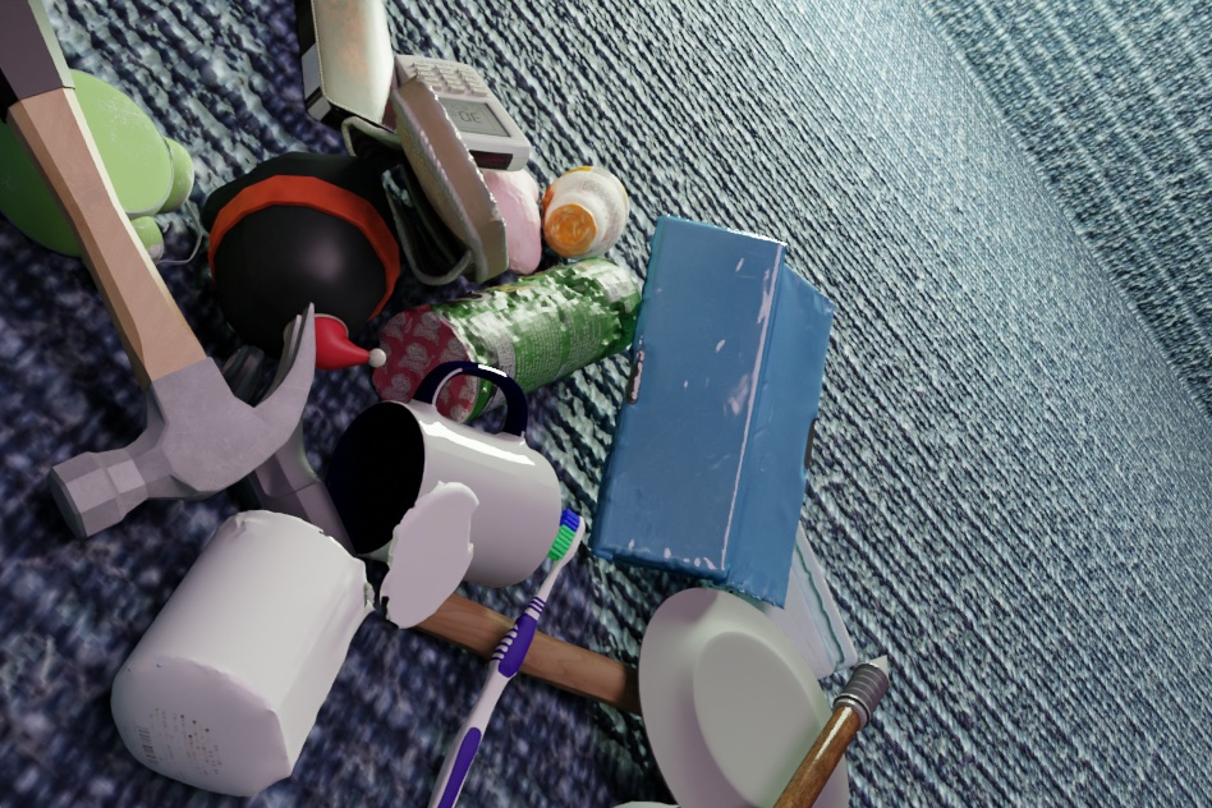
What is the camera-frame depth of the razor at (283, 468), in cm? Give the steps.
Opposite edges: (254, 346), (323, 532)
Real size across the view ≈ 9.6 cm
Apparent size = √((323 - 254)² + (532 - 346)²) = 198 px
Focal length ≈ 1170 px
Distance = focal length · real size / apparent size = 1170 · 9.6 / 198 = 56.7 cm
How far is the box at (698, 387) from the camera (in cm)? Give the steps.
Opposite edges: (758, 237), (686, 575)
Real size across the view ≈ 22.7 cm
Apparent size = √((758 - 686)² + (575 - 237)²) = 346 px
Distance = focal length · real size / apparent size = 1170 · 22.7 / 346 = 76.8 cm
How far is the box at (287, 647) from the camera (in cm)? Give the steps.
Opposite edges: (447, 482), (176, 781)
Real size across the view ≈ 17.2 cm
Apparent size = √((447 - 176)² + (781 - 482)²) = 404 px
Distance = focal length · real size / apparent size = 1170 · 17.2 / 404 = 49.8 cm
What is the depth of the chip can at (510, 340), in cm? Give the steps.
Opposite edges: (373, 380), (641, 299)
Real size across the view ≈ 17.5 cm
Apparent size = √((641 - 373)² + (380 - 299)²) = 280 px
Distance = focal length · real size / apparent size = 1170 · 17.5 / 280 = 73.1 cm
